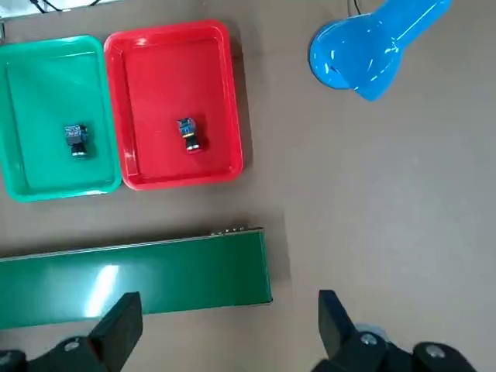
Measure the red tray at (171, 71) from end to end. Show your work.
Real span ≈ 33.1 cm
Endpoints: (164, 26), (182, 185)
Span in pixels = √((182 - 164)² + (185 - 26)²) = 160 px
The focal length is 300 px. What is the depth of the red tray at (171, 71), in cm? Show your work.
Distance = focal length · real span / span in pixels = 300 · 33.1 / 160 = 62.1 cm
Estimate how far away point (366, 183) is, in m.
0.661
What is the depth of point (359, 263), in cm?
67.8
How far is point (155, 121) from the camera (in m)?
0.661
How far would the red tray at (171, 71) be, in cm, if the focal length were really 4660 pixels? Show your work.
Distance = focal length · real span / span in pixels = 4660 · 33.1 / 160 = 964.0 cm
